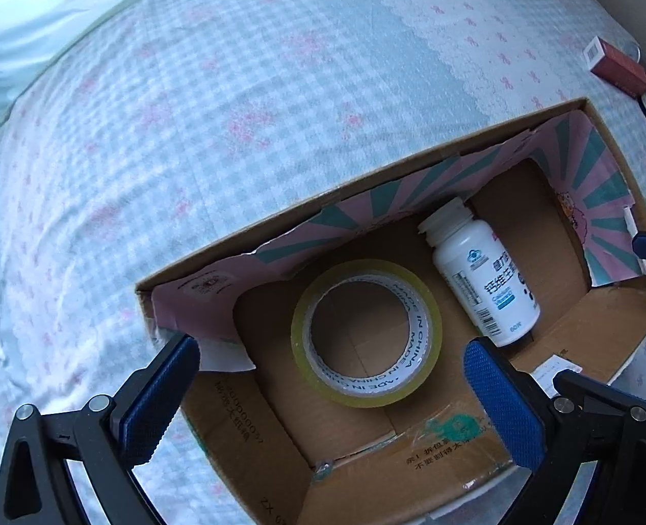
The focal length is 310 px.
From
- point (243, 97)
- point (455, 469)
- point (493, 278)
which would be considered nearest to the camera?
point (455, 469)

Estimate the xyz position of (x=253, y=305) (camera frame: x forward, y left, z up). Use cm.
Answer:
(22.0, 5.0, -3.1)

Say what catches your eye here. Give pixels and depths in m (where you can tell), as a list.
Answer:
- white vitamin bottle [480, 274]: 0.182 m
- yellow tape roll [367, 333]: 0.214 m
- red carton [618, 66]
- open cardboard box [374, 506]: 0.132 m

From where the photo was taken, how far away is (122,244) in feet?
0.795

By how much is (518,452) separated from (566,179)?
0.736 ft

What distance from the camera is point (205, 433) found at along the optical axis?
131mm

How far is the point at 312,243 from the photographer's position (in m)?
0.182

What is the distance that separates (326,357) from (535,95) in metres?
0.331

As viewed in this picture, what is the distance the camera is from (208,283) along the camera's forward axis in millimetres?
171

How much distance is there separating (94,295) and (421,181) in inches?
11.47

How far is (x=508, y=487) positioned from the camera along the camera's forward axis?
0.614 ft

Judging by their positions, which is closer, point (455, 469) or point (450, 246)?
point (455, 469)

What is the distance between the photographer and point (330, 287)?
0.190 m

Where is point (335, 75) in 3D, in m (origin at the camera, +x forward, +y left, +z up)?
(0.258, -0.011, 0.176)

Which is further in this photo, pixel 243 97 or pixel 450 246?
pixel 243 97

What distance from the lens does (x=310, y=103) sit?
25.3 centimetres

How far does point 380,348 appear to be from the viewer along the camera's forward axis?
0.697 feet

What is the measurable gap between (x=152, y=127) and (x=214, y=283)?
0.203 m
